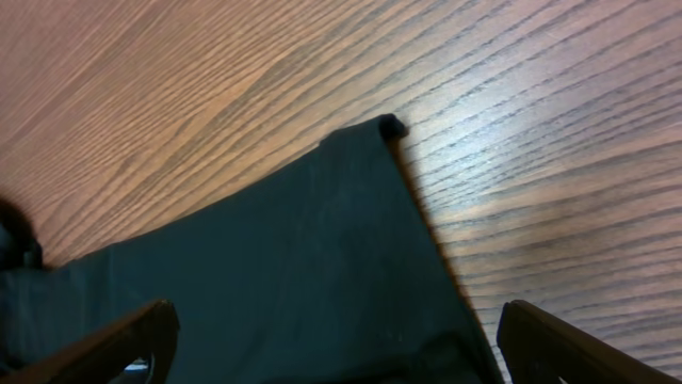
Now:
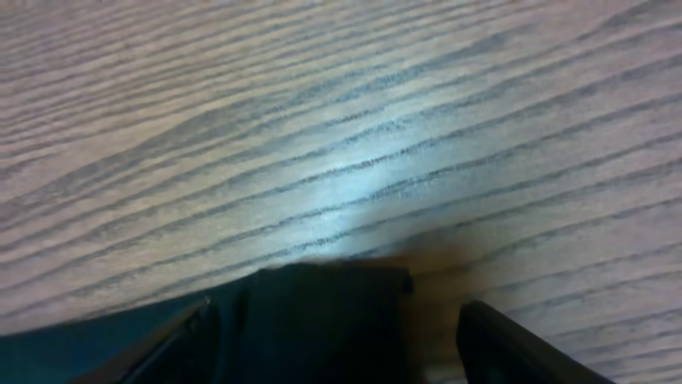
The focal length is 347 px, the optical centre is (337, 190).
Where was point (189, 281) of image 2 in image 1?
[286, 160]
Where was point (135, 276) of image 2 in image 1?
[258, 165]
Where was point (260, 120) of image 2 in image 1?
[307, 57]
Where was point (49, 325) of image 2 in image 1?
[222, 200]
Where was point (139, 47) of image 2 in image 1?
[233, 34]
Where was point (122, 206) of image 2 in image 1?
[244, 128]
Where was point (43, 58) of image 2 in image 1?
[186, 56]
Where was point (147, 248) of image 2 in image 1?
[261, 147]
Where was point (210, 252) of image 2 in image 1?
[294, 141]
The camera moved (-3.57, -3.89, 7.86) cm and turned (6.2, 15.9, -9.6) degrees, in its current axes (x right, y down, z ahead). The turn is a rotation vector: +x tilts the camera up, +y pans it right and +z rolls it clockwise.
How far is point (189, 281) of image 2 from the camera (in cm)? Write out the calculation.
Match in image 1: (286, 160)
Lens distortion: small
Without the rotation = (286, 160) rotated by (-6.2, -15.9, 9.6) degrees = (185, 180)
Shift in y = 180 - 281 = -101 px
Pixels from centre = 180 - 190 = -10 px
Depth = (focal length × move down - pixels from centre × move ahead) / shift = (347 × (-3.89) - (-10) × 7.86) / (-101) = (-1349.83 - (-78.6)) / (-101) = -1271.23 / (-101) = 12.6 cm
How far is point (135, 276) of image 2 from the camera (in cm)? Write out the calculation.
Match in image 1: (258, 165)
Lens distortion: small
Without the rotation = (258, 165) rotated by (-6.2, -15.9, 9.6) degrees = (151, 179)
Shift in y = 179 - 276 = -97 px
Pixels from centre = 179 - 190 = -11 px
Depth = (focal length × move down - pixels from centre × move ahead) / shift = (347 × (-3.89) - (-11) × 7.86) / (-97) = (-1349.83 - (-86.46)) / (-97) = -1263.37 / (-97) = 13.0 cm
